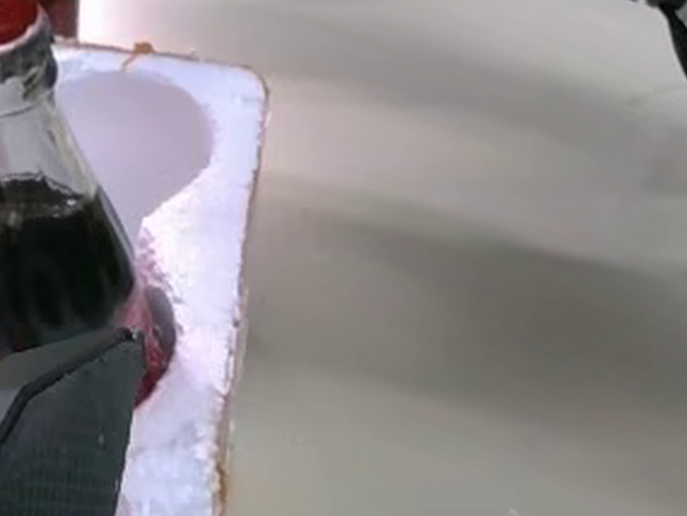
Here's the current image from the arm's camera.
The camera is separated from the spot at pixel (63, 249) by 189 millimetres.
The camera is separated from the spot at pixel (143, 478) by 202 millimetres.
The camera is separated from the spot at pixel (61, 302) by 193 millimetres.
The camera is separated from the spot at pixel (68, 466) by 82 millimetres.
The camera is separated from the spot at pixel (536, 360) by 351 millimetres.
The camera is separated from the spot at pixel (526, 196) by 419 millimetres.
The depth at the spot at pixel (685, 194) is 433 millimetres.
